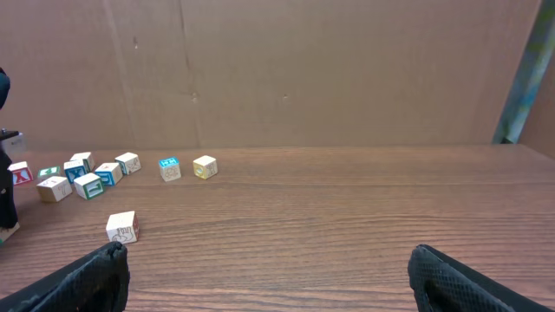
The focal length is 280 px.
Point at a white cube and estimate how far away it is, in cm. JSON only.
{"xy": [127, 160], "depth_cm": 52.3}
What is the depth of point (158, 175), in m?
0.527
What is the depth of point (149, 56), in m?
0.562
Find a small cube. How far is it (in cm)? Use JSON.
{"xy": [89, 187], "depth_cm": 45.3}
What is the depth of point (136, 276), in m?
0.315
